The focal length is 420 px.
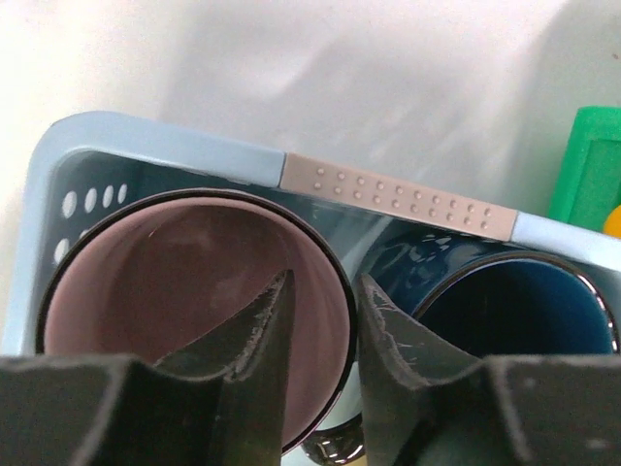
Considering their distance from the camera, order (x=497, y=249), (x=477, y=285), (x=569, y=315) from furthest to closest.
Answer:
(x=477, y=285), (x=569, y=315), (x=497, y=249)

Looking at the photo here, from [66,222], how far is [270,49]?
119 mm

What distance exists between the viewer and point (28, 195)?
0.371ft

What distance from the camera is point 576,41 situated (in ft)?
0.695

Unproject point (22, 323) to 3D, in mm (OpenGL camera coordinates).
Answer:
(-80, -25, -118)

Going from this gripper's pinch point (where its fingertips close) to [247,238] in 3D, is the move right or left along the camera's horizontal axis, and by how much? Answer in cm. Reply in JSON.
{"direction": "left", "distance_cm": 3.3}

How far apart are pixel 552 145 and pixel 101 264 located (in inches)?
8.77

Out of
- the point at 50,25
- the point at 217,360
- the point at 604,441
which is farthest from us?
the point at 50,25

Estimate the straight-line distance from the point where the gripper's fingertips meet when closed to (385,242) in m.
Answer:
0.065

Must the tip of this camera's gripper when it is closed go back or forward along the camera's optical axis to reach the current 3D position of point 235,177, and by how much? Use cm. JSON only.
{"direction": "back", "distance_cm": 2.9}

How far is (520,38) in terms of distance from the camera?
20.8 centimetres

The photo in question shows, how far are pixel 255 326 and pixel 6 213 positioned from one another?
15.7 cm

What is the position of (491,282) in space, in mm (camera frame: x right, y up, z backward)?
(89, -24, -201)

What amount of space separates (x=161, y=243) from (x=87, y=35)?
95 millimetres

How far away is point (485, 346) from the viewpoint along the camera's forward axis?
20.5 cm

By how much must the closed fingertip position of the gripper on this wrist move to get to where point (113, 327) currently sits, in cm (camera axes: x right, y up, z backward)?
(-7.6, -1.5, -0.4)

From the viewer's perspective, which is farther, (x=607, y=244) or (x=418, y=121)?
(x=418, y=121)

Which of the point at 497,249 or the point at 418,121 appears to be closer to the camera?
the point at 497,249

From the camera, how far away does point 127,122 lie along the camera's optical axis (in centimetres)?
11.4

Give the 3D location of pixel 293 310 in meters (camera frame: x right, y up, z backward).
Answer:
(-0.005, -0.025, -0.135)

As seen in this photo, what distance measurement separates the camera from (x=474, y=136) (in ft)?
0.700

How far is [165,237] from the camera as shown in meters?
0.182

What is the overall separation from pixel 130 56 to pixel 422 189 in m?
0.142

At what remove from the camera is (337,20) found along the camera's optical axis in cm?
19.5

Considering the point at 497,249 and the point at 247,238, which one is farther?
the point at 247,238

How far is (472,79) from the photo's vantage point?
208 mm

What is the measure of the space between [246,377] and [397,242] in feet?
0.455
